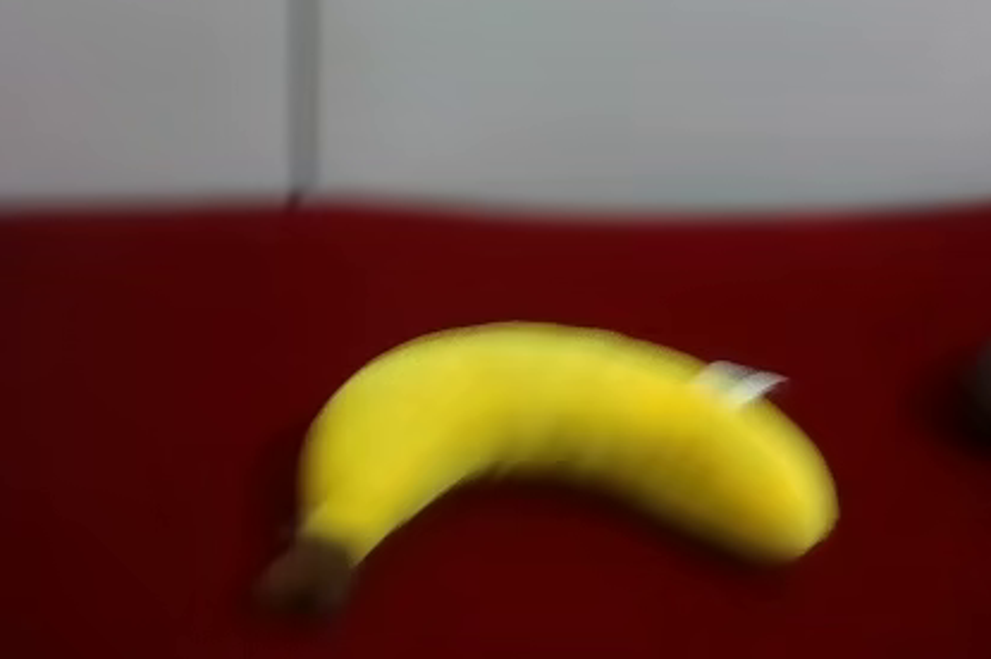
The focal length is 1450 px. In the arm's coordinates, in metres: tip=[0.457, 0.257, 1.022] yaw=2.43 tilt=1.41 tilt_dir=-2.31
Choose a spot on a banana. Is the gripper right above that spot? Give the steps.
Banana: pixel (552, 435)
Spot straight below the gripper: below the picture
Gap right in the picture ≈ 0.049 m
Gap up in the picture ≈ 0.286 m
Picture right, in the arm's axes = (cos(yaw), sin(yaw)) = (cos(2.43), sin(2.43)) = (-0.757, 0.653)
Picture up, in the arm's axes = (-sin(yaw), cos(yaw)) = (-0.653, -0.757)
Move = gap right × picture right + gap up × picture up = 0.049 × (-0.757, 0.653) + 0.286 × (-0.653, -0.757) = (-0.224, -0.185) m
Goal = tip + move = (0.457, 0.257) + (-0.224, -0.185) = (0.233, 0.072) m
Distance to move = √((-0.224)² + (-0.185)²) = 0.291 m
Lined up (within 0.02 m)? 0.291 ≥ 0.02, so no
